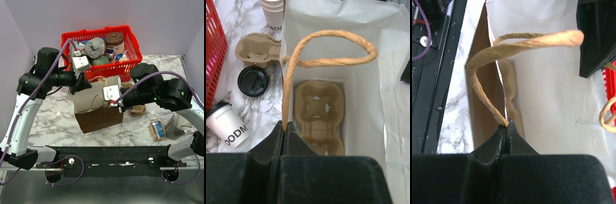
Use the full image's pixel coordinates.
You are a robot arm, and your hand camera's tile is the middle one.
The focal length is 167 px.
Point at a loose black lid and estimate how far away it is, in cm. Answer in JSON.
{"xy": [252, 80], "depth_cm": 51.6}
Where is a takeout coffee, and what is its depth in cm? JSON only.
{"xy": [226, 126], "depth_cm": 42.8}
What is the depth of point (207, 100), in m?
0.466
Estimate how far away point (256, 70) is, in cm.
51.9
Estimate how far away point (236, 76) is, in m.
0.543
